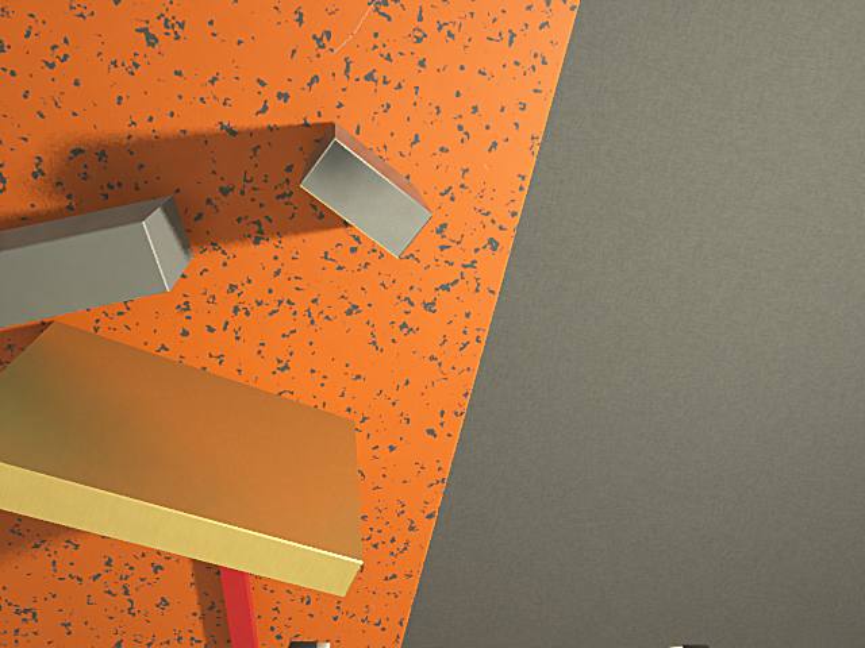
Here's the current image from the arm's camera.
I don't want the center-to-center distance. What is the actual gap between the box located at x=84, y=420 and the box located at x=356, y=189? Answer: 0.15m
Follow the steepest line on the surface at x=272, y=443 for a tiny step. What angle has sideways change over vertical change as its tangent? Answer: 0°
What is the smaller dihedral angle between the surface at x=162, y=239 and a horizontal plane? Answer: 90°
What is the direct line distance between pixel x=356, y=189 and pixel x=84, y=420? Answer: 0.19m
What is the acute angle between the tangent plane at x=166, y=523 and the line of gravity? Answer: 90°
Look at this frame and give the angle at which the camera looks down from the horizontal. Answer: 67°
